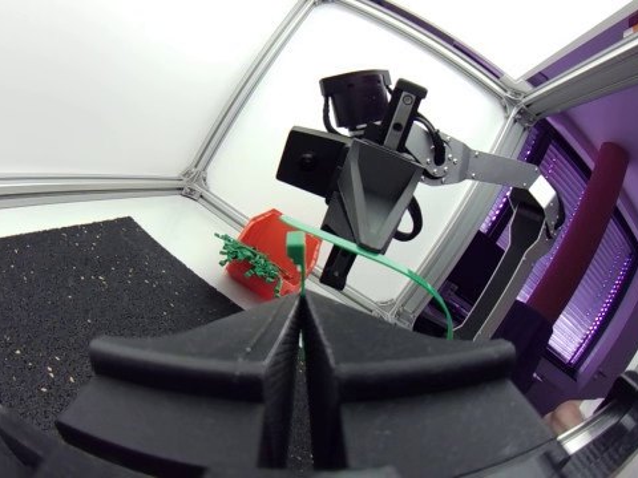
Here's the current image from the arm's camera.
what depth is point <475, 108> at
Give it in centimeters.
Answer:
72.5
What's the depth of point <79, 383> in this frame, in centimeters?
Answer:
17.9
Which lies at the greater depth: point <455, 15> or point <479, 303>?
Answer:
point <455, 15>
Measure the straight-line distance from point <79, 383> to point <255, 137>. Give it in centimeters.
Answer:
76.8
